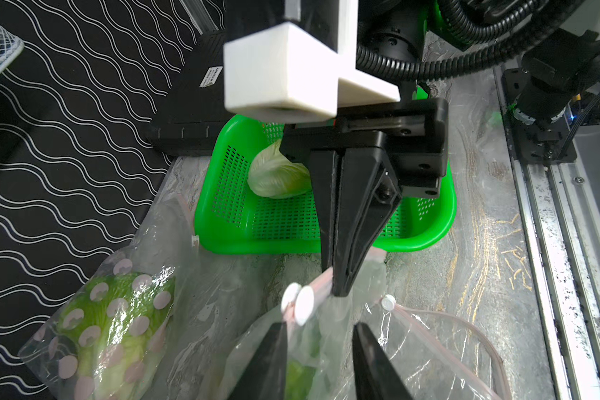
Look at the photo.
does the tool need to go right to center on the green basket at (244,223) no
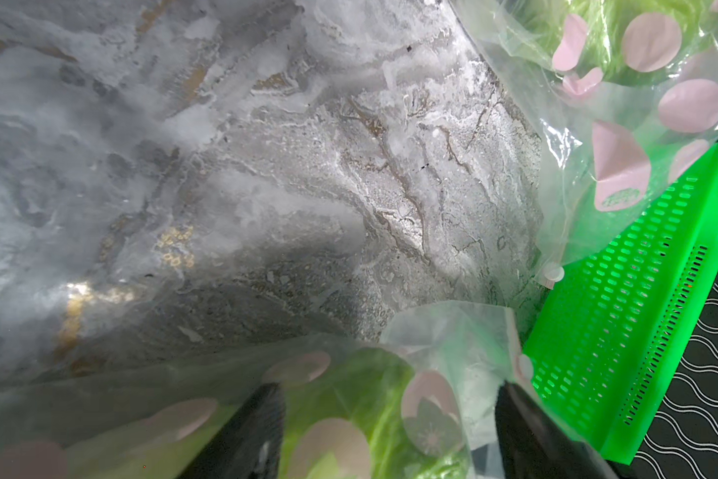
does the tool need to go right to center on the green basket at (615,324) yes
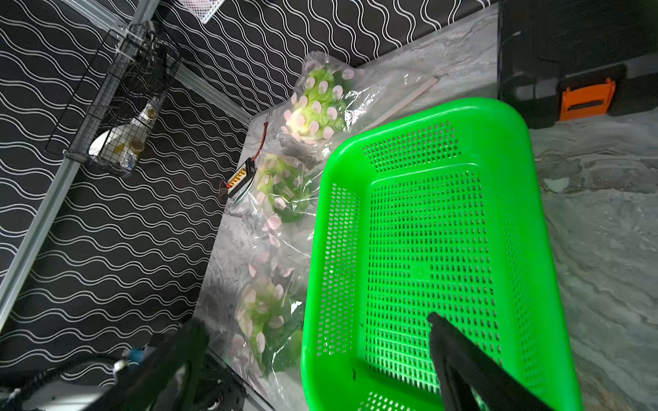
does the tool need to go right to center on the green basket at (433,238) yes
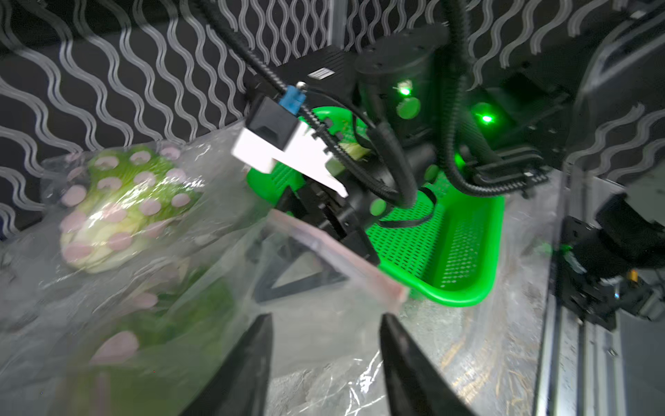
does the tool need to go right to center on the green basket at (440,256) yes
